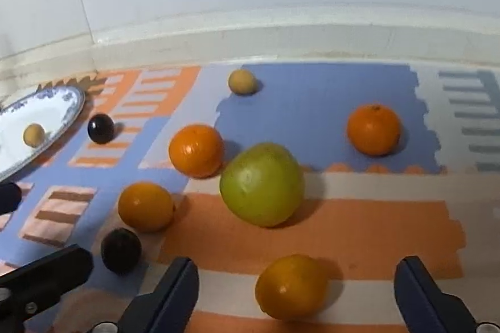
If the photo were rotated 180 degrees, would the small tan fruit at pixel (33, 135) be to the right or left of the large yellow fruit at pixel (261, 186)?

right

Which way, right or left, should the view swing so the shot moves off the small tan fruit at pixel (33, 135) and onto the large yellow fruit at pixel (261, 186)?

right

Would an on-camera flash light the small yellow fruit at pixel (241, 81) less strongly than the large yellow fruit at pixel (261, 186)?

yes

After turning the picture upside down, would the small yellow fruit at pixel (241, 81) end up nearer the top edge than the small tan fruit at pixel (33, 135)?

no

